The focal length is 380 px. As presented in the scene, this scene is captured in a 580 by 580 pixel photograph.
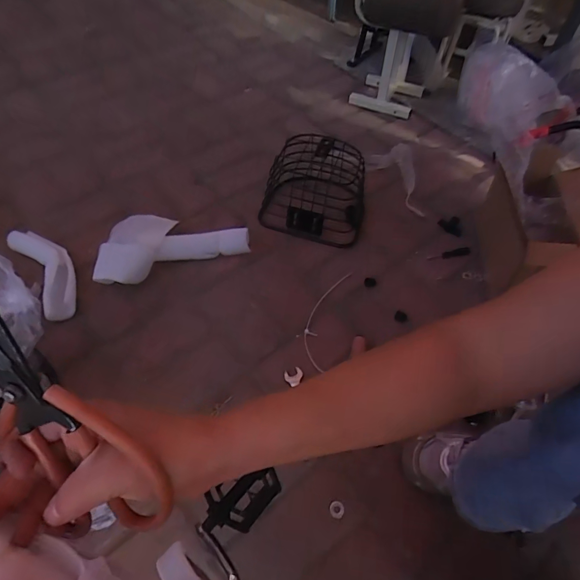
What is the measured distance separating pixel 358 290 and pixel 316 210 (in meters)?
0.199

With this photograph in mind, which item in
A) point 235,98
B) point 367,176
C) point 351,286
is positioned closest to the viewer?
point 351,286

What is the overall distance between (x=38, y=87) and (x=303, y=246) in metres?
1.025

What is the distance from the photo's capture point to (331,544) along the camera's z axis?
21.21 inches

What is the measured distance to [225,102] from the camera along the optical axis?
103.2 cm

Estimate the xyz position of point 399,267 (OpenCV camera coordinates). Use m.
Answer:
(0.240, -0.049, 0.818)

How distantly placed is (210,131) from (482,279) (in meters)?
0.767

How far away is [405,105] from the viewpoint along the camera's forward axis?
108.9 cm

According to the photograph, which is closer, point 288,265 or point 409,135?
point 288,265

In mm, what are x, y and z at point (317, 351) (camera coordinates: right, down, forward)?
(52, 113, 697)

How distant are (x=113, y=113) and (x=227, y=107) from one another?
0.530 metres

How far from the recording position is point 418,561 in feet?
1.720

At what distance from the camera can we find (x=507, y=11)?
2.969 ft

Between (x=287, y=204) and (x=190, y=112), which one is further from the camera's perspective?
(x=190, y=112)

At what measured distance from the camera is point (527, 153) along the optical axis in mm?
647

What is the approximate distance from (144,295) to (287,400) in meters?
0.592

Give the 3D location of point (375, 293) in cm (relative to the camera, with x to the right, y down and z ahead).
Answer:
(18.0, 0.8, 78.3)

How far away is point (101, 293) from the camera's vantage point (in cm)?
77.2

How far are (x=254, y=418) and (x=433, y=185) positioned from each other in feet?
2.836

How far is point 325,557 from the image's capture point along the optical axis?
0.530 meters

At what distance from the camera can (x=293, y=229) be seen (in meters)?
0.862

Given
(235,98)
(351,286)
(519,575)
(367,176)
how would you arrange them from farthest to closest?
(235,98), (367,176), (351,286), (519,575)

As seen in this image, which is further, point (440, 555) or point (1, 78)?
point (1, 78)
